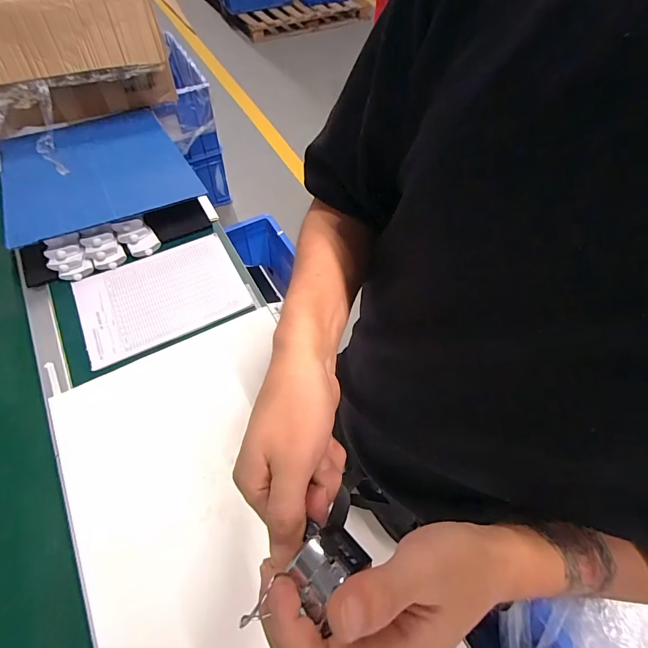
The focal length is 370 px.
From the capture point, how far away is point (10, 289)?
71.6cm

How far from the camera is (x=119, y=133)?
89.3cm

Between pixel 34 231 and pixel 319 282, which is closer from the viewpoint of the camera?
pixel 319 282

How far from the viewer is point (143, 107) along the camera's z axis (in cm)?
101.2

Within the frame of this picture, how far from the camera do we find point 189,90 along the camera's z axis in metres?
1.367

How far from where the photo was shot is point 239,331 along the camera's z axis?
66.4 centimetres

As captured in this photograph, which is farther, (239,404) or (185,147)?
(185,147)

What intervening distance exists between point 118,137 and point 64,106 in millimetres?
167

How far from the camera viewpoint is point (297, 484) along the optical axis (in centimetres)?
20.3

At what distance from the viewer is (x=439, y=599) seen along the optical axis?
170 millimetres

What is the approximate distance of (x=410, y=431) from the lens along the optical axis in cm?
31.9

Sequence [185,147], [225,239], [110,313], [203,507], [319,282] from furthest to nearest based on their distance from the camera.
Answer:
[185,147] → [225,239] → [110,313] → [203,507] → [319,282]

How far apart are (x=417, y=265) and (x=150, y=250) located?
0.609 meters

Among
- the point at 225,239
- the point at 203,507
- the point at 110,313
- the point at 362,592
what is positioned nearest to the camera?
the point at 362,592

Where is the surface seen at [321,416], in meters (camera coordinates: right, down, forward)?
(-0.002, 0.055, 0.219)

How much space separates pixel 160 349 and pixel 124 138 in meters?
0.580

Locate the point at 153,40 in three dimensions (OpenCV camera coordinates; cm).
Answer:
(-39.4, -65.7, 84.9)

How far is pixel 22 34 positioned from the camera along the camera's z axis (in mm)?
768

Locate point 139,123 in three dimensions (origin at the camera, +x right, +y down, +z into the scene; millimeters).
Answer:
(-473, -513, 940)

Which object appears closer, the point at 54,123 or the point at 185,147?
the point at 54,123

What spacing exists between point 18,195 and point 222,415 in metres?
0.578

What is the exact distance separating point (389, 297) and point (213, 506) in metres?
0.398

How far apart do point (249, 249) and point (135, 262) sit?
0.455 m
